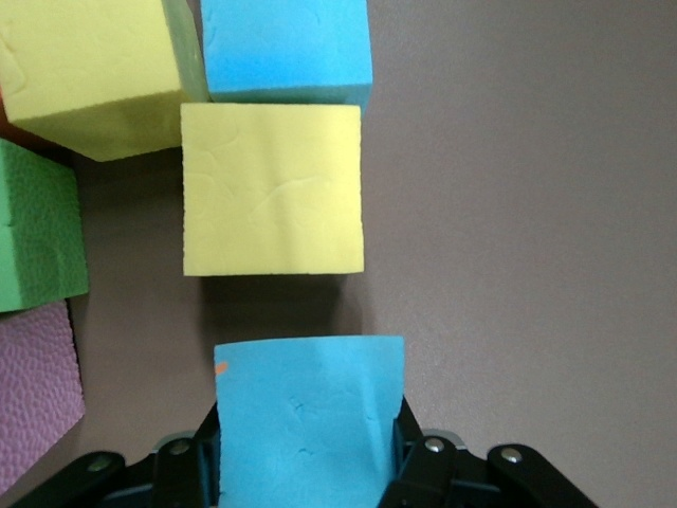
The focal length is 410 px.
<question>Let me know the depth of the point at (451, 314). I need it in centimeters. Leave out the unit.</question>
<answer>21</answer>
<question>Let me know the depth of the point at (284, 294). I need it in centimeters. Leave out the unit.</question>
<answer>20</answer>
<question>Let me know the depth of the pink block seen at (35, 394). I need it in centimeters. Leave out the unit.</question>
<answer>16</answer>
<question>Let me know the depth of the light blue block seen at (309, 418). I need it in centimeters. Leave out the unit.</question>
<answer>13</answer>
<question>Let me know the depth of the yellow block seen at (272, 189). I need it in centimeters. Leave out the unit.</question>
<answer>14</answer>
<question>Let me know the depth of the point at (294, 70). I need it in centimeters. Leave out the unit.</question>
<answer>14</answer>
